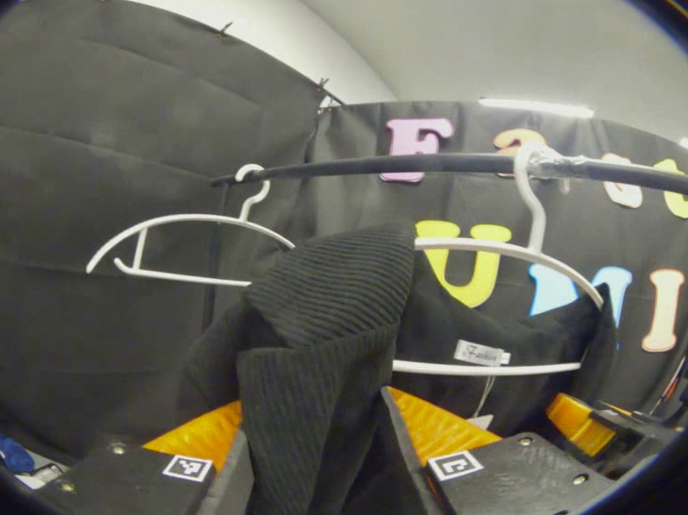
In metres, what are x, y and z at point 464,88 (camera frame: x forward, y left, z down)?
(2.277, -1.260, -1.886)

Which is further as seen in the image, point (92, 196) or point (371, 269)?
point (92, 196)

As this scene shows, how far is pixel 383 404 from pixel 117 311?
871 mm

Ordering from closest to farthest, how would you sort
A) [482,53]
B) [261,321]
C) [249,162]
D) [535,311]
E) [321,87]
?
1. [261,321]
2. [535,311]
3. [249,162]
4. [321,87]
5. [482,53]

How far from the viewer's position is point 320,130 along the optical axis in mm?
1214

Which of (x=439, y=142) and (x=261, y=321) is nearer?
(x=261, y=321)

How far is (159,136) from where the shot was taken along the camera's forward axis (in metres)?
0.695

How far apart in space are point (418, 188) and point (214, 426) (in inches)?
42.40

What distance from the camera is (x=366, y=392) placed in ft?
0.411

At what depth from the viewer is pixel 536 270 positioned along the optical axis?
79.1cm

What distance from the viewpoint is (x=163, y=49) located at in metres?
0.606

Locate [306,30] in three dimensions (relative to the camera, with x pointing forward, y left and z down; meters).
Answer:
(1.550, 0.228, -1.940)

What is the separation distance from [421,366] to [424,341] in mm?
19

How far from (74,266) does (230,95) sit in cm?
85.2

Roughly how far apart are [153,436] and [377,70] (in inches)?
138.46

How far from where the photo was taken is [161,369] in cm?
77.6

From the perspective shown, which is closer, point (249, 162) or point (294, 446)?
point (294, 446)

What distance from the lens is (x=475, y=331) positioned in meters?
0.202

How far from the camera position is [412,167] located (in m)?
0.255

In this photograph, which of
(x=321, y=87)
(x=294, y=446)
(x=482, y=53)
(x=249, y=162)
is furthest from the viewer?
(x=482, y=53)

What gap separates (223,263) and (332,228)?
424mm

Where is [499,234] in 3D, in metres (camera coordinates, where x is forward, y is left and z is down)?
(0.886, -0.528, -0.082)

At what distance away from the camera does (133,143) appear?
0.629 m
